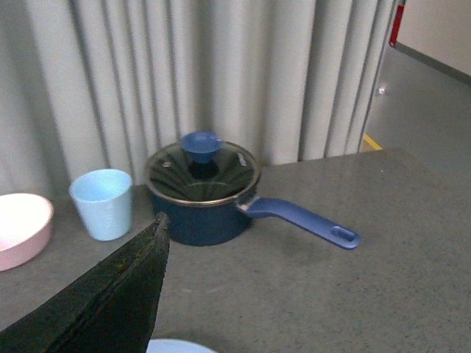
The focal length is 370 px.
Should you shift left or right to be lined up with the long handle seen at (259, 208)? left
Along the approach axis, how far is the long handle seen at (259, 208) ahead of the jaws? 31.5 cm
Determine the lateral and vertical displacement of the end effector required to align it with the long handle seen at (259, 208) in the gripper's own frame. left: 5.0 cm / down: 25.0 cm
